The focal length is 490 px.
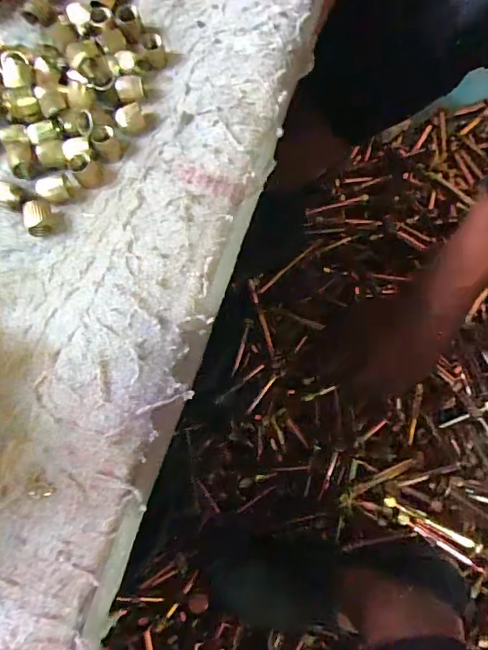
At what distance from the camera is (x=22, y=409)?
0.190 metres

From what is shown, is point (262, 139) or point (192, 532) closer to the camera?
point (262, 139)

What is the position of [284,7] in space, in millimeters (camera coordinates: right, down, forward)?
(20, -157, 241)

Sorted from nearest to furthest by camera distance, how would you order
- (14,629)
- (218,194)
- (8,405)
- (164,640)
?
1. (14,629)
2. (8,405)
3. (218,194)
4. (164,640)

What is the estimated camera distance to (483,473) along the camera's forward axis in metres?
0.552

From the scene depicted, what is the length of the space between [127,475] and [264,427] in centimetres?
40.1

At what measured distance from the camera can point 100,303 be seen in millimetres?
201

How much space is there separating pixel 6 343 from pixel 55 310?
0.025 meters

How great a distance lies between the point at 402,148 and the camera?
0.786 metres

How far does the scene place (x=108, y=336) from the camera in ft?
0.646

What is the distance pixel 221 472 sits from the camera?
22.73 inches

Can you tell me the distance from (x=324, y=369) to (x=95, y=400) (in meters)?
0.414

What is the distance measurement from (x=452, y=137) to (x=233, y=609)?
2.488 feet

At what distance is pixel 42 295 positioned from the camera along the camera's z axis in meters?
0.212

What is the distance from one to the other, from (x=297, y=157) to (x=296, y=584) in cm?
61.7

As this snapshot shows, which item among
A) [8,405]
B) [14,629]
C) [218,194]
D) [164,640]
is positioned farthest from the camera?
[164,640]

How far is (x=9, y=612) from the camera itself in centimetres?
16.9

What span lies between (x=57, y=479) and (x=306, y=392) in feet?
1.362

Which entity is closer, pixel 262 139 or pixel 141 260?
pixel 141 260

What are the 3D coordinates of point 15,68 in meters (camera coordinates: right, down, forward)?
(-0.106, -0.119, 0.225)

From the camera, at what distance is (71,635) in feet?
0.565

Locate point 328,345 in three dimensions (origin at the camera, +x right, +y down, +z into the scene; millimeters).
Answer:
(100, 25, 578)

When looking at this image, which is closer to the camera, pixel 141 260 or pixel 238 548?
pixel 141 260
